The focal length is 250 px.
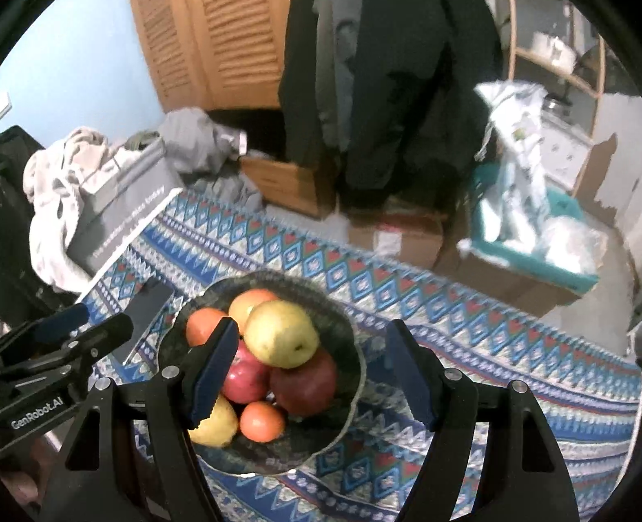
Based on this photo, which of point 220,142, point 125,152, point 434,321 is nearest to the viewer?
point 434,321

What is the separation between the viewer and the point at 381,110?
1.276 feet

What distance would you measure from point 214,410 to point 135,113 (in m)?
1.16

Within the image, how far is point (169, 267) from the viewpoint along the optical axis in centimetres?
38.9

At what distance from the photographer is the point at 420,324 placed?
26.9cm

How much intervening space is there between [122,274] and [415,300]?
507mm

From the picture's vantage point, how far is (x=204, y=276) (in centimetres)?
37.4

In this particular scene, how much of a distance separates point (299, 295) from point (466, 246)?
0.34m

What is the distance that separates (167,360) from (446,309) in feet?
1.14

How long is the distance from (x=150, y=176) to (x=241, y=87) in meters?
0.40

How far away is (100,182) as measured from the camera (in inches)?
14.07

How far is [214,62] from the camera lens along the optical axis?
0.55m

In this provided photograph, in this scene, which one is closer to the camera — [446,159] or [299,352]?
[299,352]

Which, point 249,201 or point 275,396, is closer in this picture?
point 275,396

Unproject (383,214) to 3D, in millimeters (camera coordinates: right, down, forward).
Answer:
(190, -141, 738)

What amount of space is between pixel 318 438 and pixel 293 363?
0.10m

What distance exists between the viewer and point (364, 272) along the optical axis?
335 mm

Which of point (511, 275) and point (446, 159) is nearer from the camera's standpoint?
point (511, 275)

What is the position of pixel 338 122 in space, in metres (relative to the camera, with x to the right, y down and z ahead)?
(0.039, -0.292, 0.476)

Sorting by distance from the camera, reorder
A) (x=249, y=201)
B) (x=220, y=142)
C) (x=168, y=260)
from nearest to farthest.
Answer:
1. (x=168, y=260)
2. (x=220, y=142)
3. (x=249, y=201)

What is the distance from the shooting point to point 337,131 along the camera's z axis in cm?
50.1

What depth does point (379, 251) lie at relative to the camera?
68.4 cm

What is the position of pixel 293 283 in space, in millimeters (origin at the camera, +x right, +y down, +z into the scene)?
(-33, 28, 309)
